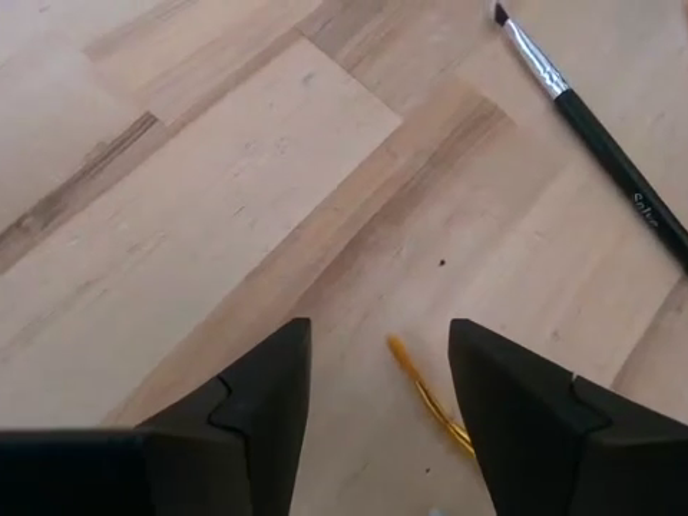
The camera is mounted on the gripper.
(1) What lateral and vertical jog brings the TCP onto the line toward the brush at pixel (660, 220)?
Solution: right 8.7 cm, up 2.0 cm
(2) The silver ferrule at pixel (548, 76) — how much sideways and how much up or down to line up?
Solution: right 5.8 cm, up 6.1 cm
(3) Distance from the jaw tips to the brush at pixel (660, 220) along the approach axis?
Solution: 4.0 cm
